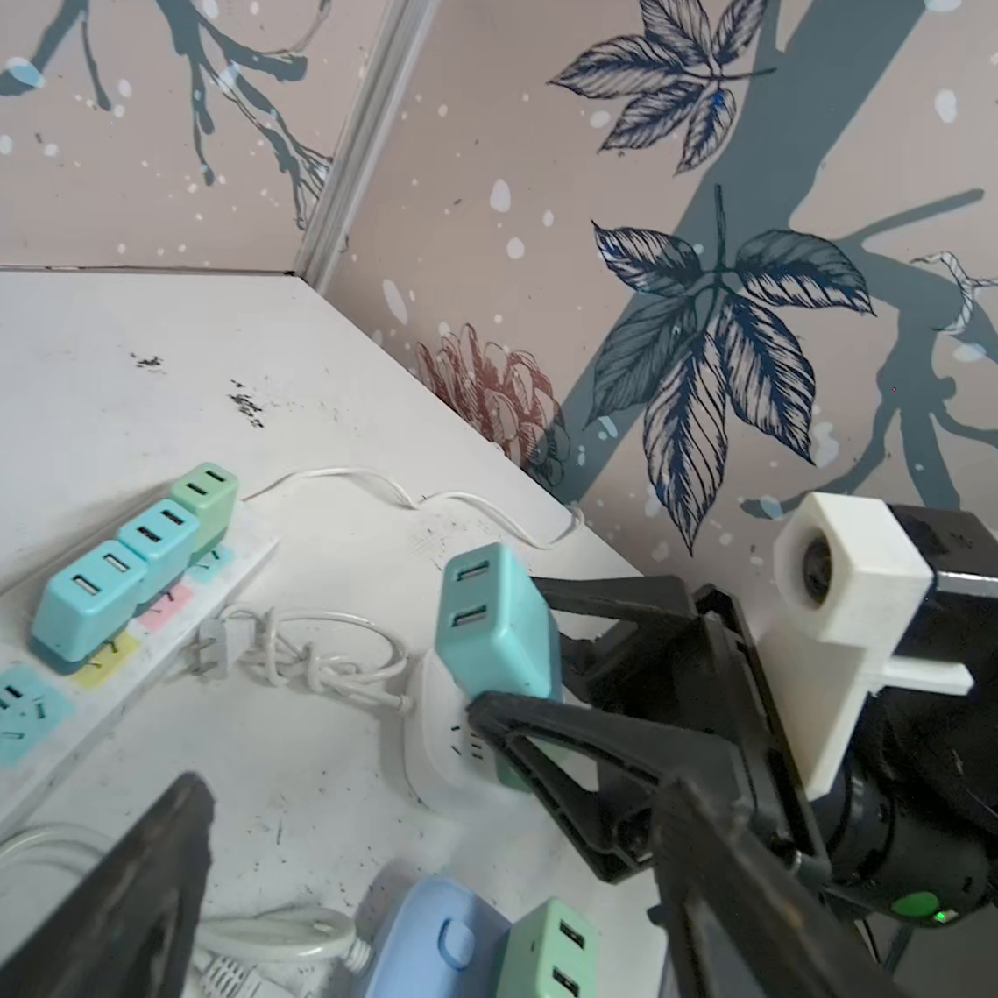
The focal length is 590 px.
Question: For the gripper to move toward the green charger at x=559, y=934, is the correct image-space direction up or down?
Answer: down

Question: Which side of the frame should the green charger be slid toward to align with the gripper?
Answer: left

